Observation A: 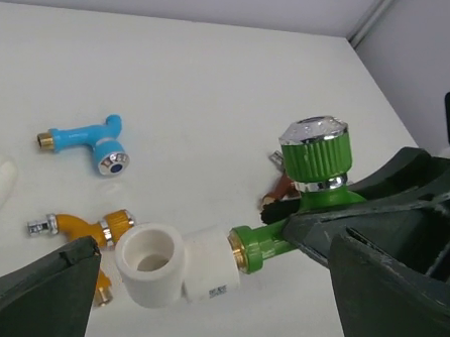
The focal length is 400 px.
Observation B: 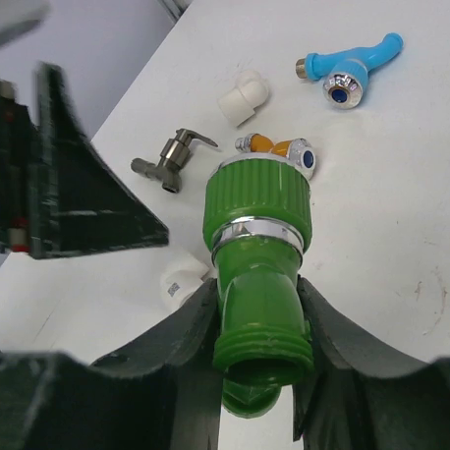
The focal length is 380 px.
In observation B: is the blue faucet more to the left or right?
right
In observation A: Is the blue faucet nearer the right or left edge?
left
